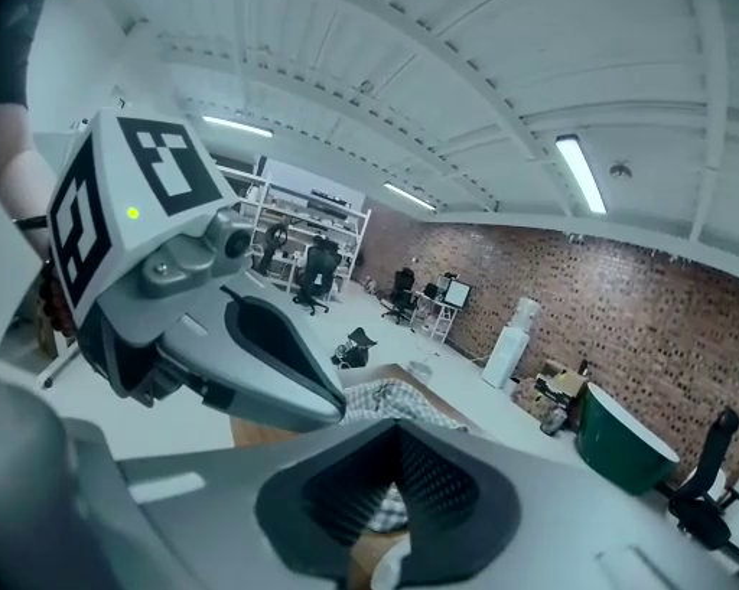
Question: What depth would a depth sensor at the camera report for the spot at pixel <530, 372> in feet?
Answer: Around 7.8 feet

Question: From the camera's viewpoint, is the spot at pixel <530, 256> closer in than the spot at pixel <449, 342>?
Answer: Yes

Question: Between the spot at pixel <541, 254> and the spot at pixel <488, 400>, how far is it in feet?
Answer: Around 7.3 feet

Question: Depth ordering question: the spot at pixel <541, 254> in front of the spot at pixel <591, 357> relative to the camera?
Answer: No

